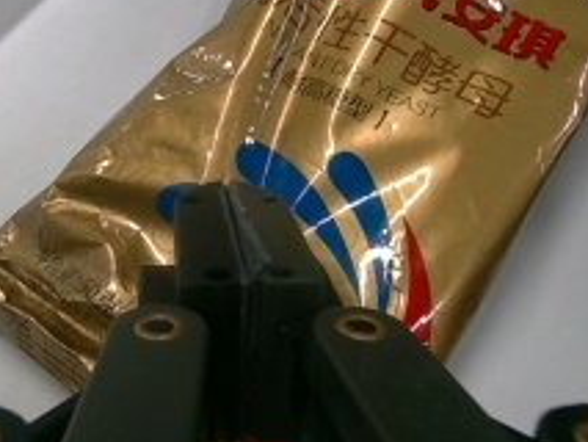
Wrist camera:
Compare the depth of the point at [241, 244] and the point at [321, 23]. Which is farther? Tell me briefly. The point at [321, 23] is further.
Can you tell how far the point at [288, 415] is from the camera? Tell me briefly. Looks like 81mm.
depth of the point at [180, 169]
Tell me briefly. 105mm from the camera.
Could you tell me how far apart the point at [180, 169] and the point at [288, 415] really are? Tell me briefly. Roughly 47mm in a straight line.
Tell me if the point at [398, 26] is nearer to the camera than 50mm. no
Compared with the point at [244, 421], is the point at [545, 40] farther from the camera? yes
